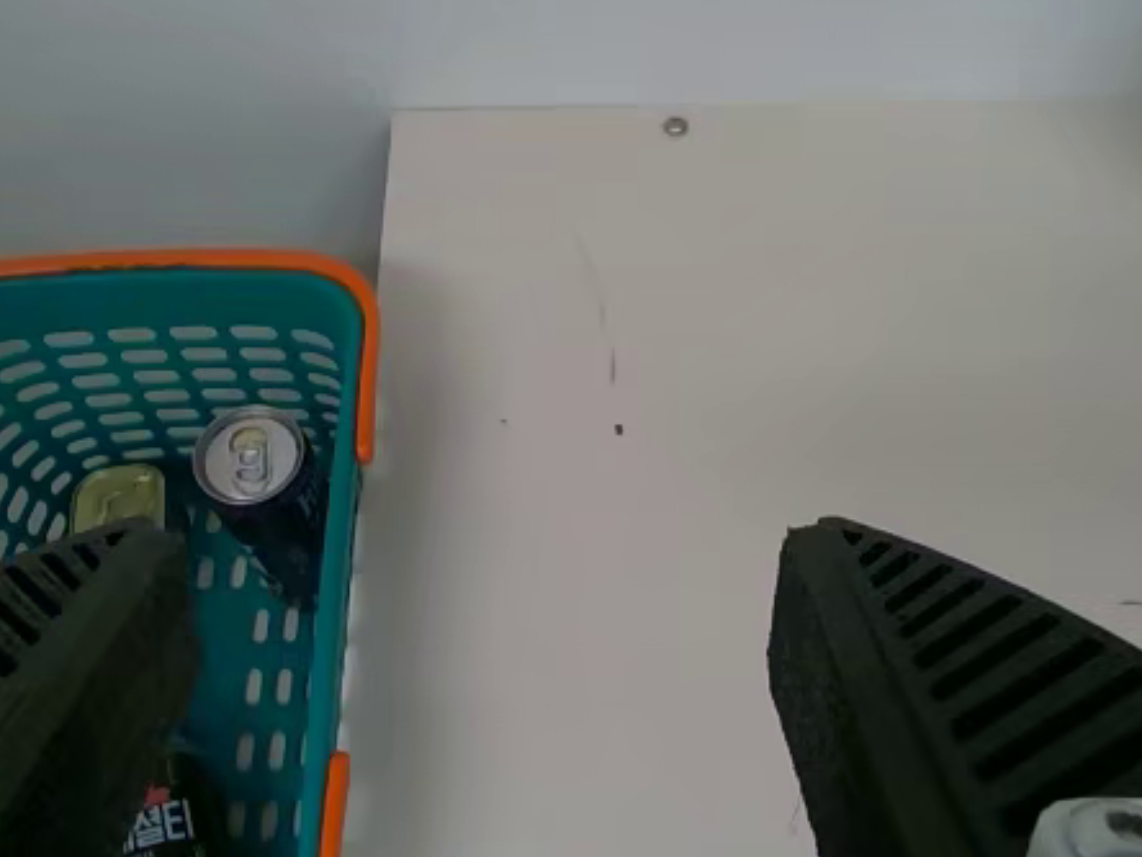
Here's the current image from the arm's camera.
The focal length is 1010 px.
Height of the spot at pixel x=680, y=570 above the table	0.0cm.
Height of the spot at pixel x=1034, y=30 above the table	4.4cm.
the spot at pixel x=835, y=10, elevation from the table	6.1cm.
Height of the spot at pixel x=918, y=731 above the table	35.8cm.
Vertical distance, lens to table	44.5cm.
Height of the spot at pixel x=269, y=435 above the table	1.6cm.
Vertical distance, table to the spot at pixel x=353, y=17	7.0cm.
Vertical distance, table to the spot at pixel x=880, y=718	35.6cm.
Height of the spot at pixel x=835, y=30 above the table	4.8cm.
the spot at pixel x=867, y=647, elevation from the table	35.0cm.
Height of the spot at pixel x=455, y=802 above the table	0.0cm.
